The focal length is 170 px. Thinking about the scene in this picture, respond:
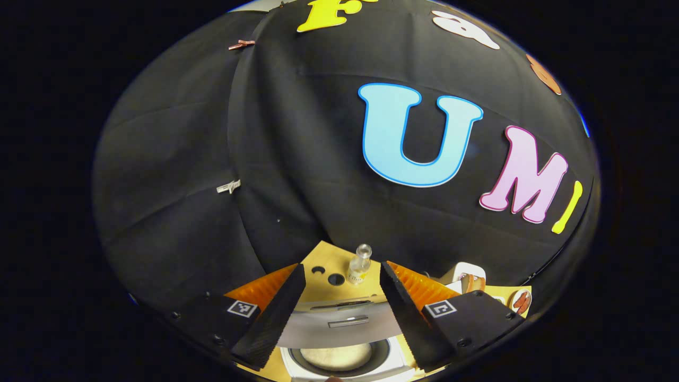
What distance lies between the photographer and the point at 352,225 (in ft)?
1.839

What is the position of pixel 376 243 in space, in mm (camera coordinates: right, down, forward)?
(127, 194, 560)

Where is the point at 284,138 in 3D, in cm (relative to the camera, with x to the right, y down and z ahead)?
(-17.8, -20.5, 49.4)

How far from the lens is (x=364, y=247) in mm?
421

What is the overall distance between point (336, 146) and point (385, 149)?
0.138 metres

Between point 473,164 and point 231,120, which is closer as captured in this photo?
point 473,164

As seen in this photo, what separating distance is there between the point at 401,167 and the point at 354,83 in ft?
0.953

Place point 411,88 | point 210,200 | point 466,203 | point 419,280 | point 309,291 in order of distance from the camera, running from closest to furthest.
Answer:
point 419,280, point 411,88, point 466,203, point 309,291, point 210,200

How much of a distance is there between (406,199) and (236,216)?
0.681 metres

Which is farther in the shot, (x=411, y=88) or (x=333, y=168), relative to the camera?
(x=333, y=168)

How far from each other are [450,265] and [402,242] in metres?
0.229

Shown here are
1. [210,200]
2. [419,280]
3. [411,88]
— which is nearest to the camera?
[419,280]

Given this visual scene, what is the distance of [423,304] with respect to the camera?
0.074 meters

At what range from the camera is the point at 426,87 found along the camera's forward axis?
0.974ft

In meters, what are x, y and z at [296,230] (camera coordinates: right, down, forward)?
(-0.188, 0.173, 0.691)

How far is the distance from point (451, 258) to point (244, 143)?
2.909 feet

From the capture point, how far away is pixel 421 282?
0.103 m

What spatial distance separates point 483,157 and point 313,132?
0.482m

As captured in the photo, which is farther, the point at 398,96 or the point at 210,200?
the point at 210,200

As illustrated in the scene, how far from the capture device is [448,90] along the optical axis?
275 mm

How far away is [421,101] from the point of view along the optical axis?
0.323m

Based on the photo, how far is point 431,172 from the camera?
39.6cm

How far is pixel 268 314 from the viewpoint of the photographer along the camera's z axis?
0.216ft
